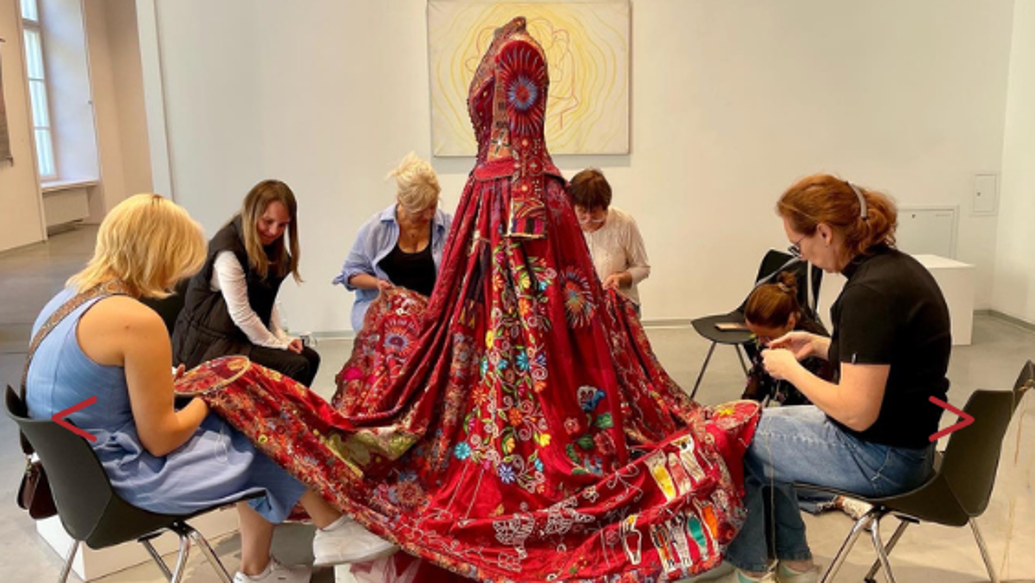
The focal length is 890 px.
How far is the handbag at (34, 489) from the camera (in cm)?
222.3
